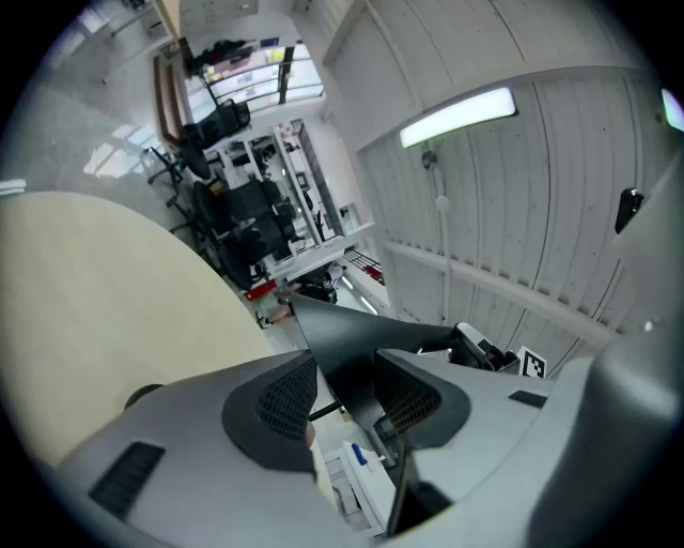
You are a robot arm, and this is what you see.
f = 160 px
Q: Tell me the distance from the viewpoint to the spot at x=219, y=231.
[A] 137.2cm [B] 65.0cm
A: [A]
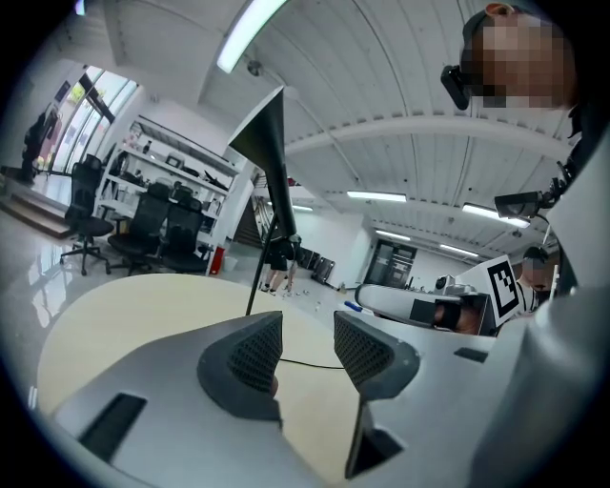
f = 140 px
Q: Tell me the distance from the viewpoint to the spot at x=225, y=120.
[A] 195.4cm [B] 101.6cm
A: [A]
